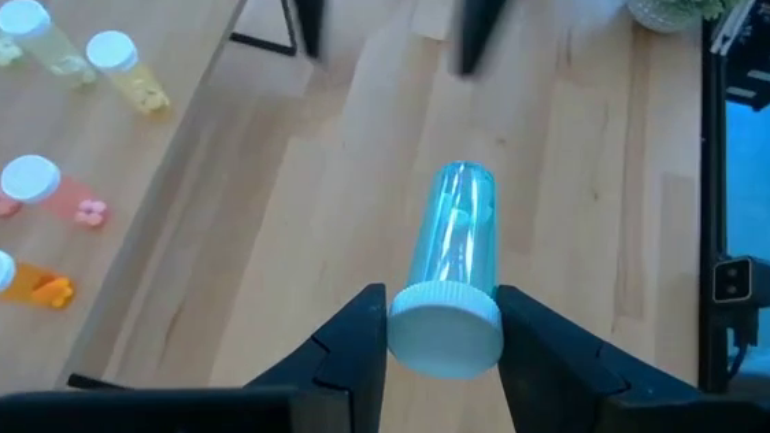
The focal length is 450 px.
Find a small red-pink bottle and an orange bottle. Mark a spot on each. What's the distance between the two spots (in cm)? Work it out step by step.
Small red-pink bottle: at (36, 184), depth ≈ 24.2 cm
Orange bottle: at (6, 280), depth ≈ 22.7 cm
Difference in the image plane ≈ 5.2 cm
Depth difference = 24.2 − 22.7 = 1.5 cm
Total distance = √(difference in the image plane² + depth difference²) = √(5.2² + 1.5²) = 5.4 cm
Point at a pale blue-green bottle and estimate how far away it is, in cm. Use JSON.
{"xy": [444, 314], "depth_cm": 9.4}
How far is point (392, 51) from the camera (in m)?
0.540
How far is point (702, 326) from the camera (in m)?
0.467
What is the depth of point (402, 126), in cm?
50.7
